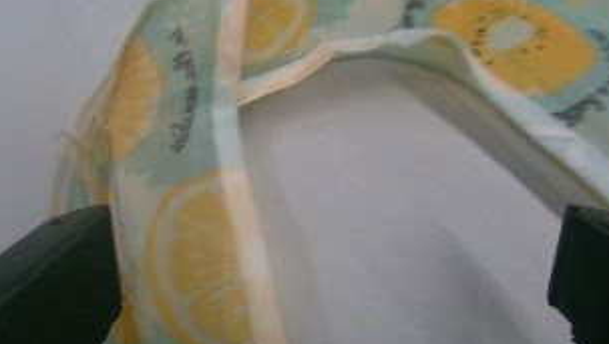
Distance, the lemon-print handle strap at (214, 254) to the spot at (230, 129)? Roughly is fine. Use a full sentence.
Taking depth into account, the lemon-print handle strap at (214, 254) and the spot at (230, 129) are 34 mm apart.

What depth does the camera see the lemon-print handle strap at (214, 254) at? Roughly is fine. Use a full sentence.
Measured from the camera, the lemon-print handle strap at (214, 254) is 101 mm away.

Estimate, in the real 3D scene, the distance from the spot at (33, 47) to the spot at (157, 95). Roughly is fine. Use a full sentence.
In the real scene, the spot at (33, 47) and the spot at (157, 95) are separated by 82 mm, point to point.

Estimate, in the real 3D scene, the distance from the spot at (605, 266) to the spot at (407, 3). Roughly is fine. Use a full sentence.
The estimated distance from the spot at (407, 3) to the spot at (605, 266) is 106 mm.

Depth to the spot at (33, 47), please. Roughly is fine. Use a full sentence.
Relative to the camera, the spot at (33, 47) sits at a depth of 162 mm.

The spot at (230, 129) is it farther from camera than the spot at (605, 266)? Reply YES or NO.
YES.

How far is it from the spot at (527, 83) over to the spot at (376, 326)? Roughly is fine. Use a full sentence.
The spot at (527, 83) and the spot at (376, 326) are 85 mm apart.

Is it the case that the spot at (376, 326) lies farther from the camera than the spot at (407, 3)? Reply YES or NO.
NO.

